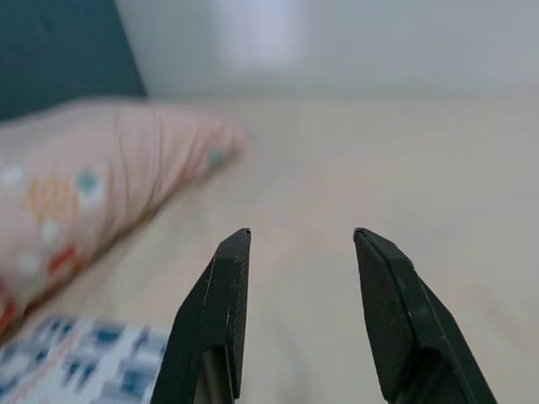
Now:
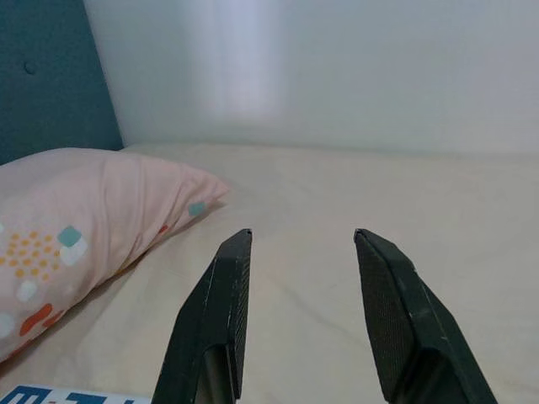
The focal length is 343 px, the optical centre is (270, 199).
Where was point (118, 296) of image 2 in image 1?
[140, 241]
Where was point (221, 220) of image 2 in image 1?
[241, 168]
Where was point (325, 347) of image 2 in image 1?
[341, 282]
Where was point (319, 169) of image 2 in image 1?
[344, 113]
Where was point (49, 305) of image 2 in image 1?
[73, 245]
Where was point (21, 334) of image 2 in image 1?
[49, 270]
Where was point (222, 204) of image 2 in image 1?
[241, 155]
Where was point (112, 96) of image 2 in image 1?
[133, 54]
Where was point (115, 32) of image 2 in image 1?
out of view
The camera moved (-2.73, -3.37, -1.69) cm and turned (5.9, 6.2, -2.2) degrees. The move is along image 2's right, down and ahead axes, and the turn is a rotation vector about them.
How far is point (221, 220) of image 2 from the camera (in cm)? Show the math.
Match in image 1: (241, 168)
Lens distortion: small
With the camera's turn undone = (241, 168) rotated by (-5.9, -6.2, 2.2) degrees = (204, 201)
Parallax in y = 201 - 220 = -19 px
Pixels from centre = 201 - 199 = 2 px
Depth = (focal length * move down - pixels from centre * move ahead) / parallax = (343 * (-3.37) - 2 * (-1.69)) / (-19) = (-1155.91 - (-3.38)) / (-19) = -1152.53 / (-19) = 60.7 cm
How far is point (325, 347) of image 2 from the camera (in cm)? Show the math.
Match in image 1: (341, 282)
Lens distortion: small
With the camera's turn undone = (341, 282) rotated by (-5.9, -6.2, 2.2) degrees = (301, 321)
Parallax in y = 321 - 347 = -26 px
Pixels from centre = 321 - 199 = 122 px
Depth = (focal length * move down - pixels from centre * move ahead) / parallax = (343 * (-3.37) - 122 * (-1.69)) / (-26) = (-1155.91 - (-206.18)) / (-26) = -949.73 / (-26) = 36.5 cm
